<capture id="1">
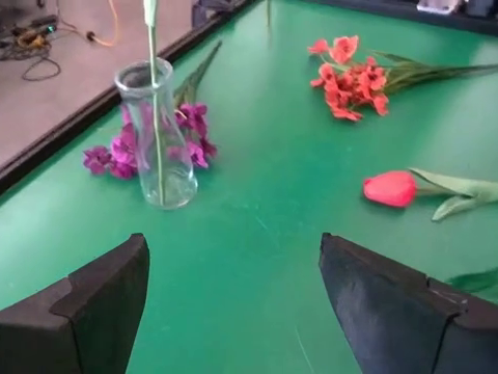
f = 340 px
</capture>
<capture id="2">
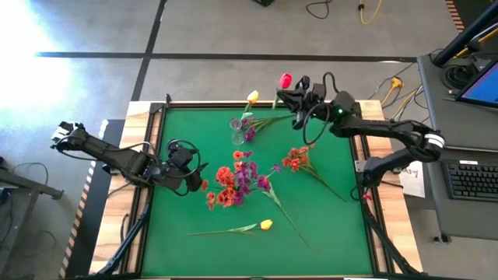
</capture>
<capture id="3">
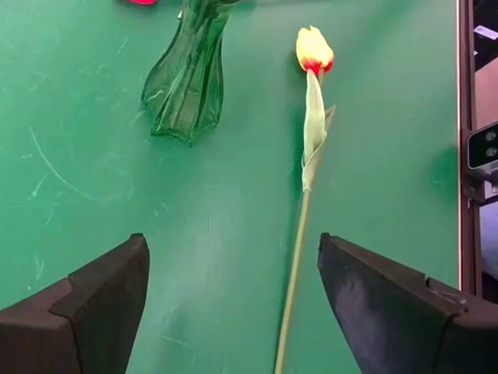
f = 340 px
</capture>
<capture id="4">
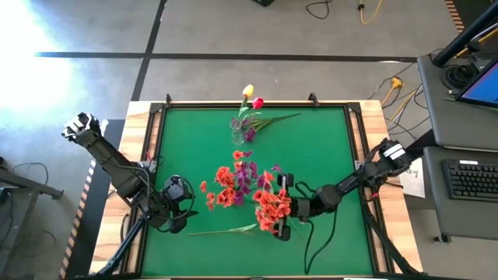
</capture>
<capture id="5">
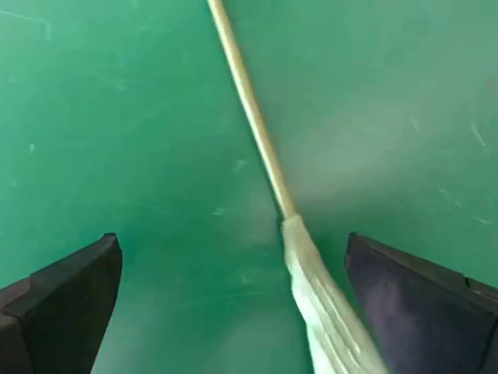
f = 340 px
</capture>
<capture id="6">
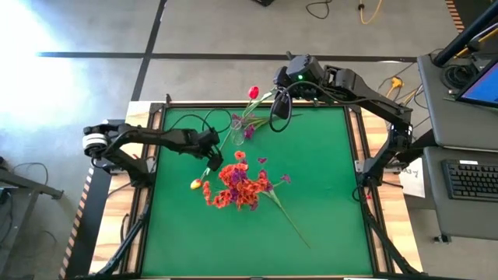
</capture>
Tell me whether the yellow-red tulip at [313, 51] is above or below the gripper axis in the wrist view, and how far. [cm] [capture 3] From the hand camera's perspective, the yellow-red tulip at [313, 51] is offset from the gripper centerline by 7.0 cm up.
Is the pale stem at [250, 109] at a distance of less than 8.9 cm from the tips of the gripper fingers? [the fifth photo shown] Yes
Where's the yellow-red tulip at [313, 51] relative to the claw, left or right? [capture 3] With respect to the fingers, the yellow-red tulip at [313, 51] is located on the right.
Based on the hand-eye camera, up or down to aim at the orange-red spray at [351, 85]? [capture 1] Pointing the TCP at the orange-red spray at [351, 85] means moving it in the image up.
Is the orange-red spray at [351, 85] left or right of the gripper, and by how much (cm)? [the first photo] The off-center distance of the orange-red spray at [351, 85] from the gripper centerline is 16.8 cm right.
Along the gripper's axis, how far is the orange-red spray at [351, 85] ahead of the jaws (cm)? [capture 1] For the fingertips to be even with the orange-red spray at [351, 85], the arm must advance 33.7 cm.
